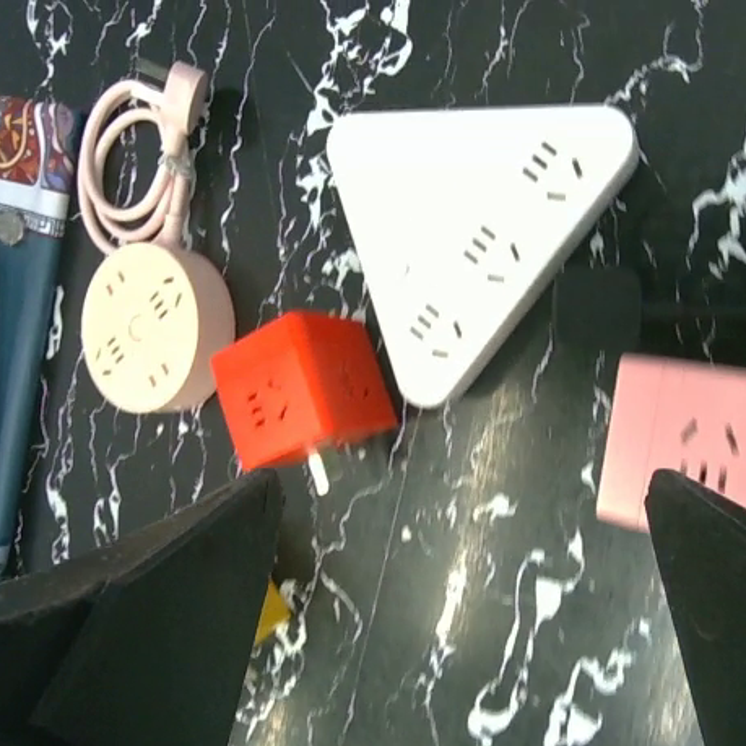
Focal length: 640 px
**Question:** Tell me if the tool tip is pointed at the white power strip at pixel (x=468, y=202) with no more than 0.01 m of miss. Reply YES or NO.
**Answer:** NO

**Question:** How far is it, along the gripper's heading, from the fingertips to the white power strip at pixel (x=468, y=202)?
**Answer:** About 155 mm

